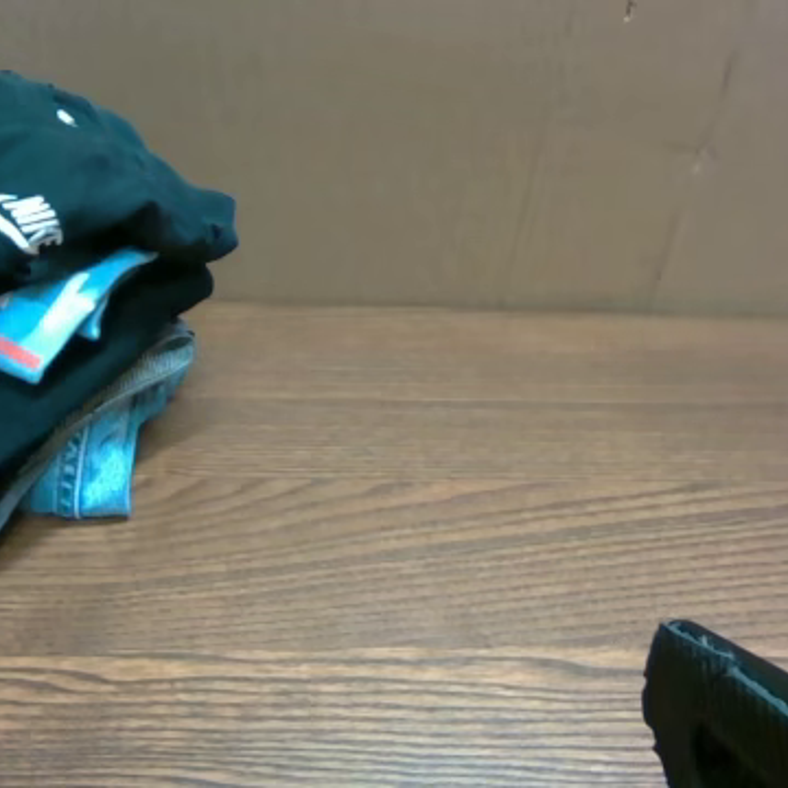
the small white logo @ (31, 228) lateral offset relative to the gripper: Left by 10.8 cm.
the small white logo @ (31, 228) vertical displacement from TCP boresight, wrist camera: Up by 1.0 cm.
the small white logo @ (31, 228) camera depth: 27.3 cm.
